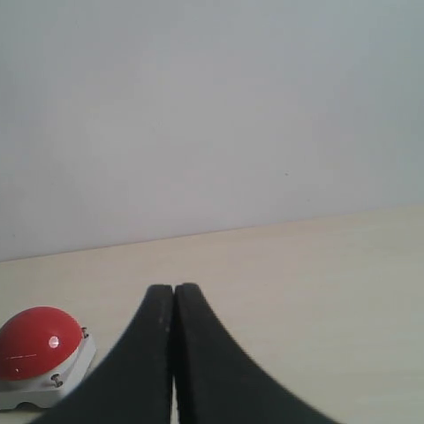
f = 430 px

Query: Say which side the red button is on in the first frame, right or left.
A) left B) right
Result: A
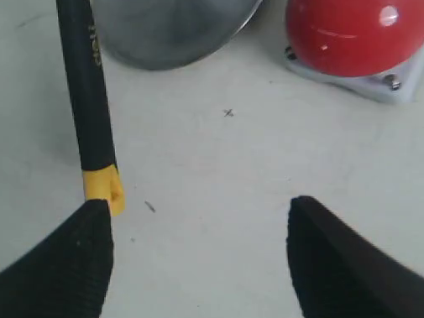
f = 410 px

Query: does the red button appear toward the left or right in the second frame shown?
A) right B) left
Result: A
